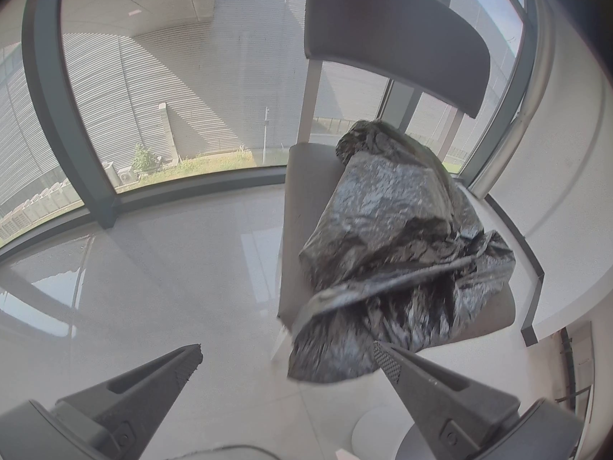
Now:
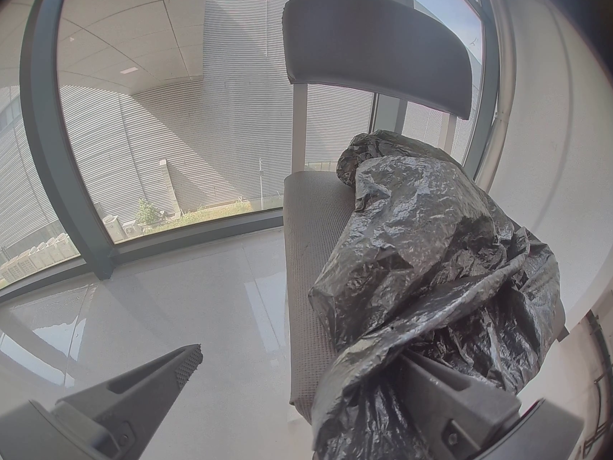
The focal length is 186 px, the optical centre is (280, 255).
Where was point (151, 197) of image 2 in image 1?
[148, 143]
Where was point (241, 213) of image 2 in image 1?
[243, 166]
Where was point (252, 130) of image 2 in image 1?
[261, 79]
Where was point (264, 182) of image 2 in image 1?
[268, 132]
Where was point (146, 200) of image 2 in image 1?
[142, 146]
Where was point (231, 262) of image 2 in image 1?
[228, 212]
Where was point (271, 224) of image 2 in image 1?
[272, 181]
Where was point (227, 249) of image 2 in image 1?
[225, 199]
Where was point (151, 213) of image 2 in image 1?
[147, 159]
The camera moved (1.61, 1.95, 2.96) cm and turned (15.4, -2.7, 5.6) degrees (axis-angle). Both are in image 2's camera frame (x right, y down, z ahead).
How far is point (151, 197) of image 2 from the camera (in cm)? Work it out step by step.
In image 1: (148, 143)
Lens distortion: too large to triangulate
Depth ≈ 70.9 cm
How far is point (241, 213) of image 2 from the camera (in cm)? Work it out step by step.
In image 1: (243, 166)
Lens distortion: too large to triangulate
Depth ≈ 92.3 cm
